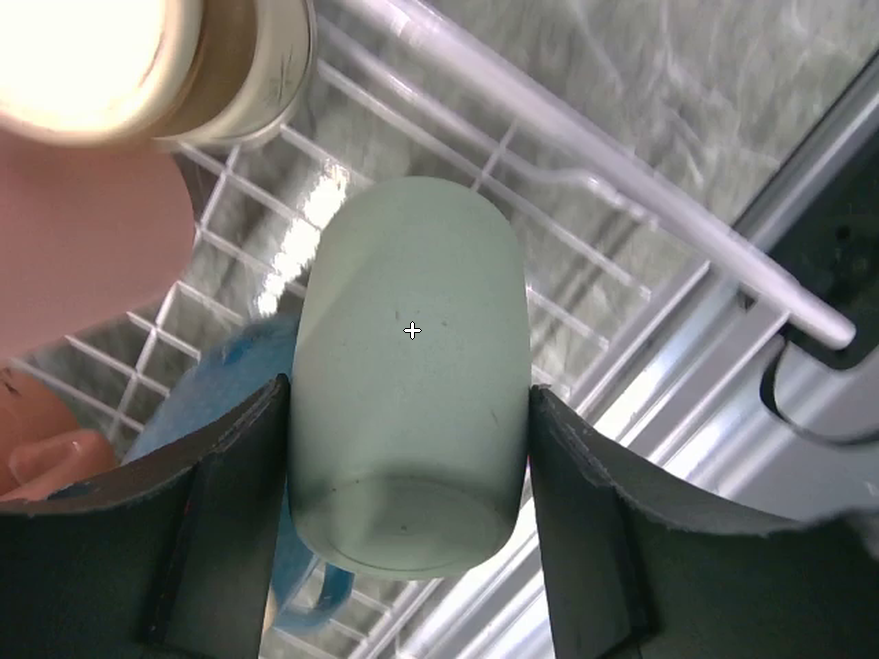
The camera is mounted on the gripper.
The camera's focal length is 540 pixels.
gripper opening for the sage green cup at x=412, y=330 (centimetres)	6
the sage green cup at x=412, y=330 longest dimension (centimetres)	11
